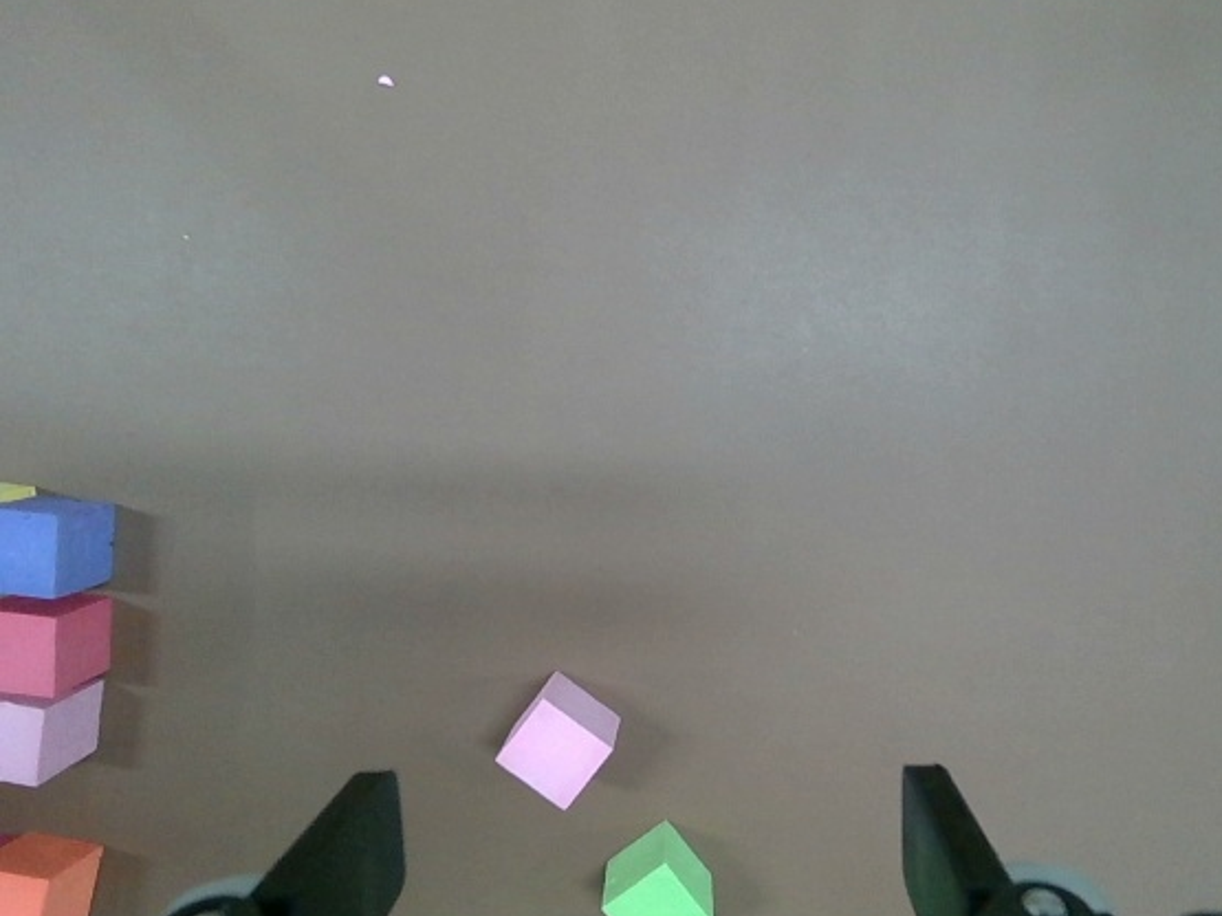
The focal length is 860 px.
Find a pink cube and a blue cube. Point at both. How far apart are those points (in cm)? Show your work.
Pink cube: pixel (555, 749), depth ≈ 60.9 cm
Blue cube: pixel (56, 540), depth ≈ 59.0 cm
Offset across the image ≈ 37.8 cm
Depth offset = 60.9 - 59.0 = 1.9 cm
Distance = √(offset across the image² + depth offset²) = √(37.8² + 1.9²) = 37.8 cm
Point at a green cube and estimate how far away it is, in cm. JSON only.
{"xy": [657, 895], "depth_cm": 61.9}
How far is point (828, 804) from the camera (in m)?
0.671
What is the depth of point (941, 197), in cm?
61.7
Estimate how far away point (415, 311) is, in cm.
62.8
